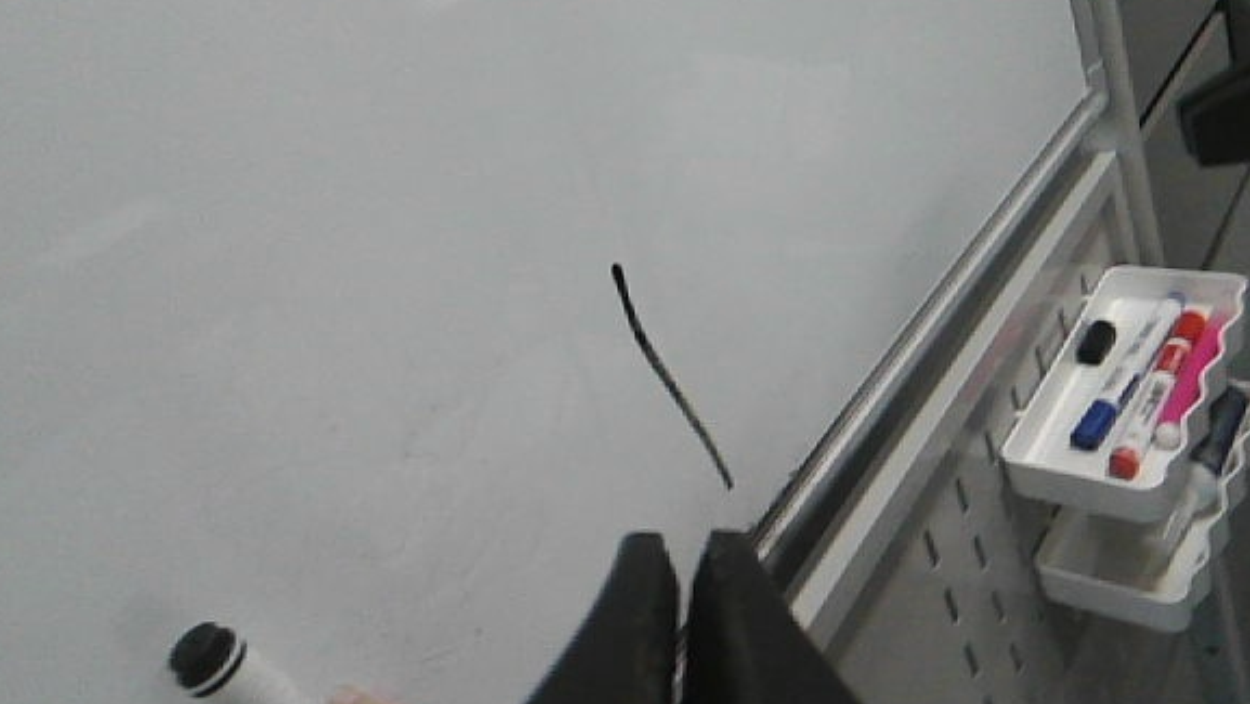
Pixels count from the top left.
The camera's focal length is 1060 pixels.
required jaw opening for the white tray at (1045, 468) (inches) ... 3.6
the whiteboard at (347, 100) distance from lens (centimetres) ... 27.7
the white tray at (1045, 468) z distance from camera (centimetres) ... 57.3
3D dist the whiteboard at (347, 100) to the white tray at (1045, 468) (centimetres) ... 43.1
